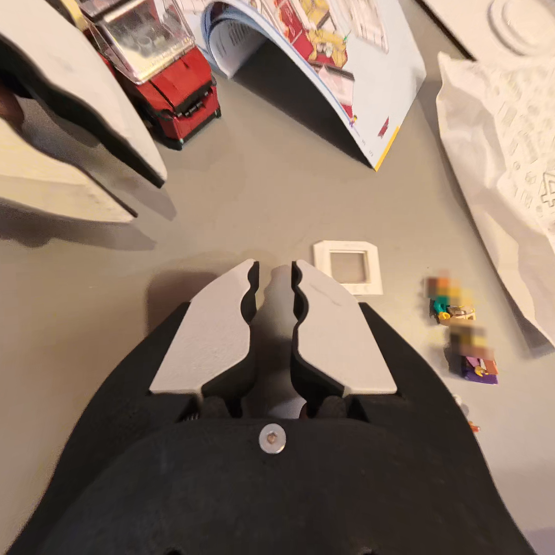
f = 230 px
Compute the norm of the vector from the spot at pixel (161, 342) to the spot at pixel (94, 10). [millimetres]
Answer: 158 millimetres
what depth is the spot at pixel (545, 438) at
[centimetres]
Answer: 16.5 centimetres
